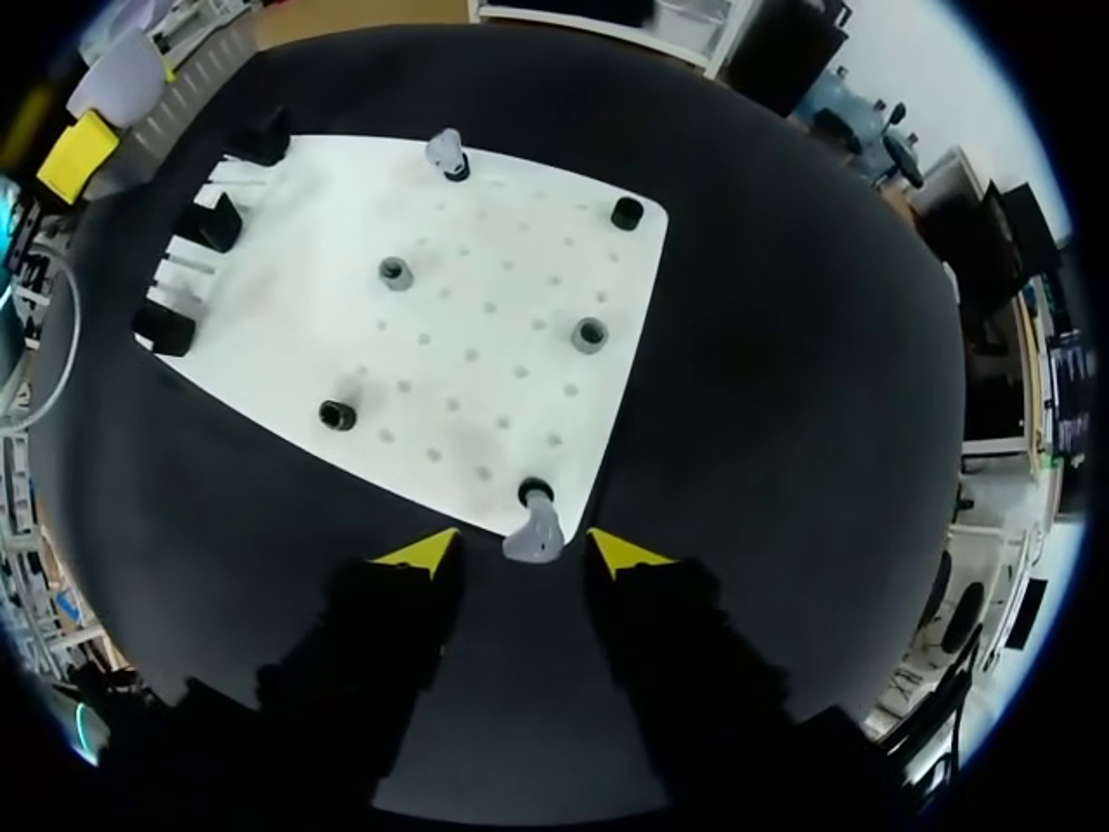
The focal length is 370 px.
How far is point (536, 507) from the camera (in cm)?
10.9
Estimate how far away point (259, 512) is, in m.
0.132
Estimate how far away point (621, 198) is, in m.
0.135
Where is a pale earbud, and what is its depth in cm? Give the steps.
Pixel: (534, 536)
Endpoints: (523, 524), (563, 545)
Size in the image = sqrt((563 - 523)^2 + (545 - 524)^2) = 45 px
Real size: about 1.3 cm
Distance = focal length * real size / size in the image = 370 * 1.3 / 45 = 10.7 cm
